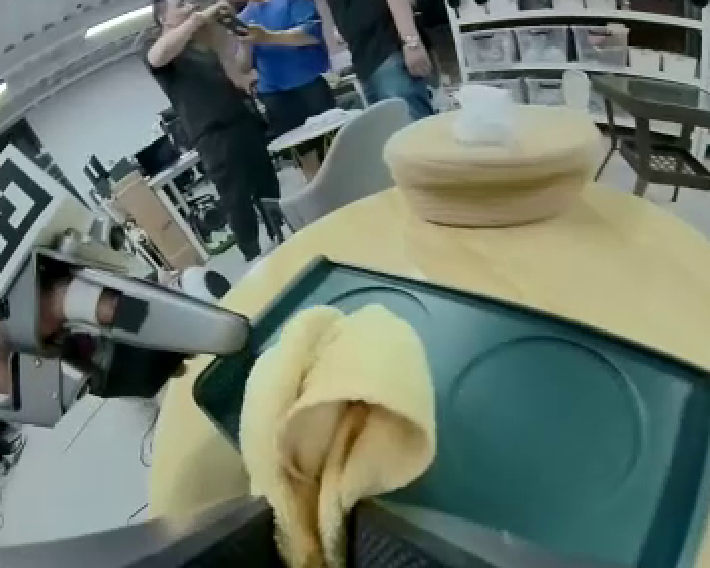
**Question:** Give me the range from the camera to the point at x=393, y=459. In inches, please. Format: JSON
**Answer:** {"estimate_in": 3.4}

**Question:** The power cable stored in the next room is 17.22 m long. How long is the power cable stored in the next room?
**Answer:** 17.22 m

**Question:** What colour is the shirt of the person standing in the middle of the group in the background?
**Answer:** Blue

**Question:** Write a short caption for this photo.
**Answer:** A robot gripper holds a soft cloth over a tray on a round table while people stand in the background.

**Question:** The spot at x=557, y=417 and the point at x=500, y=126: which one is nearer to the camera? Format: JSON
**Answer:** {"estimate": "spot at x=557, y=417"}

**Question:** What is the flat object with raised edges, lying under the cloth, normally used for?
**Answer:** It is normally used for carrying or holding items such as food and dishes.

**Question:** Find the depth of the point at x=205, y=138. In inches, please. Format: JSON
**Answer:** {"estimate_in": 60.0}

